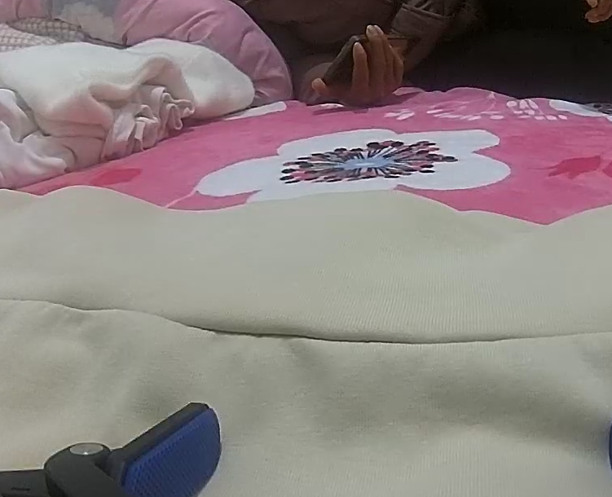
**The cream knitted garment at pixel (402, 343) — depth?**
Roughly 16.3 centimeters.

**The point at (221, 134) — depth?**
Roughly 66.0 centimeters.

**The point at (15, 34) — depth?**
Roughly 79.6 centimeters.

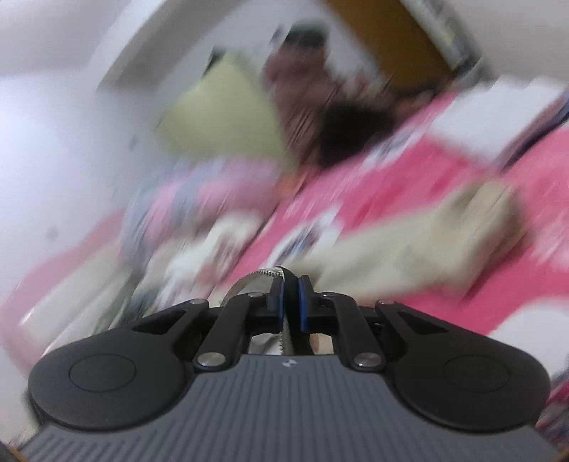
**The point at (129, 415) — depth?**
Roughly 3.5 centimeters.

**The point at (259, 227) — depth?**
Roughly 93.9 centimeters.

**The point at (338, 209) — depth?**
Roughly 63.1 centimeters.

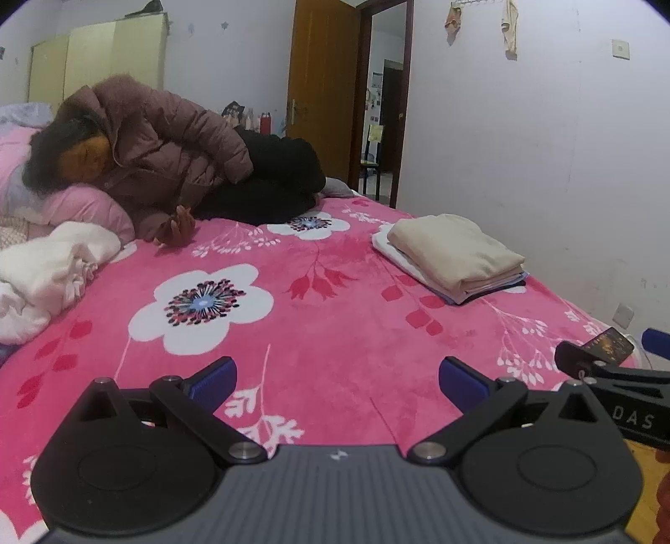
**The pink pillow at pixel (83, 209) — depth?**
Roughly 53.6 centimeters.

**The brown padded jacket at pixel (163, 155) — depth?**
Roughly 69.3 centimeters.

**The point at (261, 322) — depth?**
Roughly 45.7 centimeters.

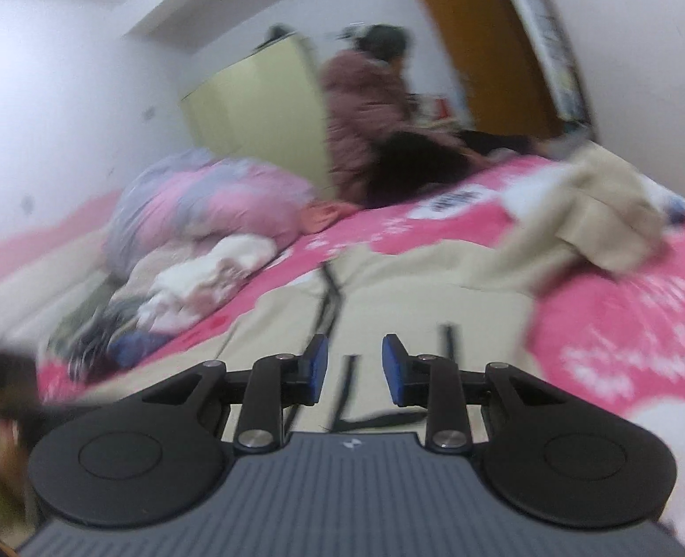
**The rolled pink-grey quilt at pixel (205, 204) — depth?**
Roughly 91.0 centimeters.

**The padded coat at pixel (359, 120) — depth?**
Roughly 96.8 centimeters.

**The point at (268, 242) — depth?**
Roughly 94.1 centimeters.

